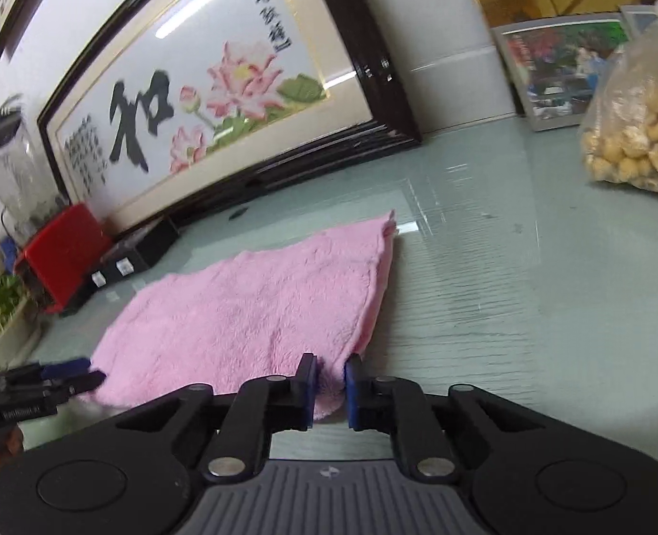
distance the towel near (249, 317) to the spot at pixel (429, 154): 284 millimeters
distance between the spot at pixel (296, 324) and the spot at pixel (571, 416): 140 millimeters
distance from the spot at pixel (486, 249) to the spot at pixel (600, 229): 79 millimeters
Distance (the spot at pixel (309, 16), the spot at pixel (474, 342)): 432 millimeters
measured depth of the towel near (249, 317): 209 millimeters
